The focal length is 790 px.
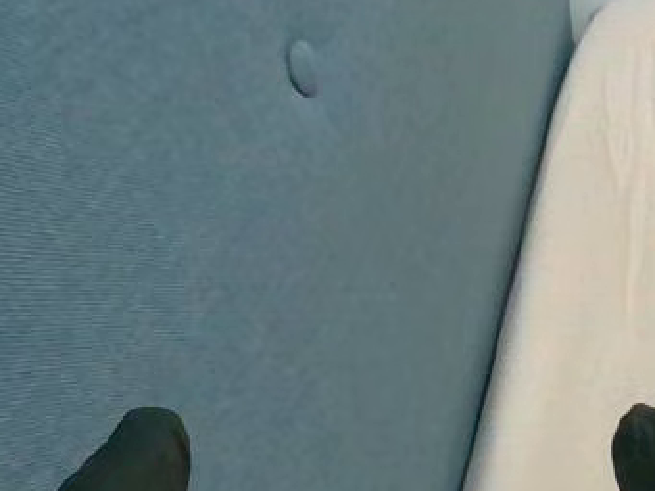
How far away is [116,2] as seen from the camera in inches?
7.72

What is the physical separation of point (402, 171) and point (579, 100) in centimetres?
45.4

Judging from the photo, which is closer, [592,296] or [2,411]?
[2,411]

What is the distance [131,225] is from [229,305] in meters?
0.049

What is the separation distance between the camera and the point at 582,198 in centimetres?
64.2

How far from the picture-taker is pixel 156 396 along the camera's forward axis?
0.210 meters

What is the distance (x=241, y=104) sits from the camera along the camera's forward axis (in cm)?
24.4

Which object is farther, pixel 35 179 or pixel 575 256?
pixel 575 256

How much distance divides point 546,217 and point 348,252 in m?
0.367

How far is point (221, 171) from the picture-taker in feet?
0.773

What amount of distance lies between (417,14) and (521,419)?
0.855 ft

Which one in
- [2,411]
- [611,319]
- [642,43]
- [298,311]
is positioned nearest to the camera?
[2,411]

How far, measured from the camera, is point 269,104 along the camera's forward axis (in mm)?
259

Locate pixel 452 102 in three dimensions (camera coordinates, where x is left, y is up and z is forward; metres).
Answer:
(-0.066, 0.075, 0.423)

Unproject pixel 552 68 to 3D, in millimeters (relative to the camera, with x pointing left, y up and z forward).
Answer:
(-197, 155, 697)

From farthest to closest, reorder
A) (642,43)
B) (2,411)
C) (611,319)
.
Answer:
(642,43)
(611,319)
(2,411)

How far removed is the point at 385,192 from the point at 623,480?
0.246 metres

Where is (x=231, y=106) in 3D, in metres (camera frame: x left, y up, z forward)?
(0.029, 0.041, 0.240)

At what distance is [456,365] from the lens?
45.3 cm

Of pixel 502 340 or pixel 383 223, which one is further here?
pixel 502 340

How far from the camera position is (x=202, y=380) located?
8.93 inches

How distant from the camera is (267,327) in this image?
257 mm

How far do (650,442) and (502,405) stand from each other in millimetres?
423
